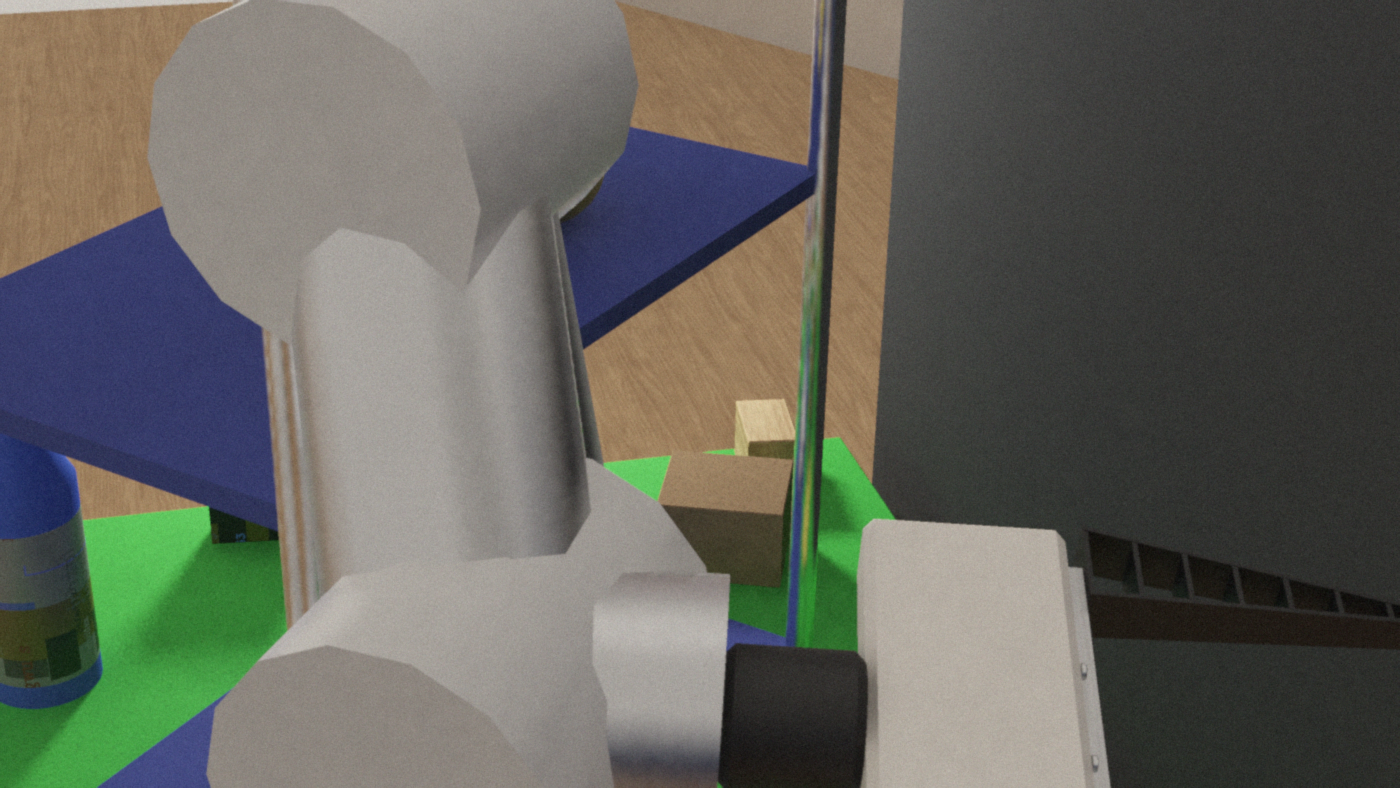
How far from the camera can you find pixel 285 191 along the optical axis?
0.58m

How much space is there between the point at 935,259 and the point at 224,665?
0.53 m

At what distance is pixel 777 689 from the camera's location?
572mm

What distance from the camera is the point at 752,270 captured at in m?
3.97

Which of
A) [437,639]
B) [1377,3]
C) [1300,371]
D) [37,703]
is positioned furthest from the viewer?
[37,703]

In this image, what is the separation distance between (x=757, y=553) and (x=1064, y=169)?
327mm

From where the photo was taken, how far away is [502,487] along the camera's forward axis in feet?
1.86

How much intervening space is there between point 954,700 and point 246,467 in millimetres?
347

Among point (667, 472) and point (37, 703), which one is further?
point (667, 472)

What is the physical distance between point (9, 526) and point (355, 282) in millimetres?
647

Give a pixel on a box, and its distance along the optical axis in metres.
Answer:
[732, 512], 1.315 metres

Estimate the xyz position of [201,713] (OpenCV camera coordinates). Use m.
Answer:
(-0.286, 0.184, 1.183)

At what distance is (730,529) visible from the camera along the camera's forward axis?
132.1 centimetres

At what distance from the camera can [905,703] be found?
57.9cm

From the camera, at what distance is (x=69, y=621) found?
1.19 m

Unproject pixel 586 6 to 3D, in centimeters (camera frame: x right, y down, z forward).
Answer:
(-3.5, -11.9, 63.5)

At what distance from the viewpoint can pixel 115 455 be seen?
0.83 meters

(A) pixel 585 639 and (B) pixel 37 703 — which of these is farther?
(B) pixel 37 703
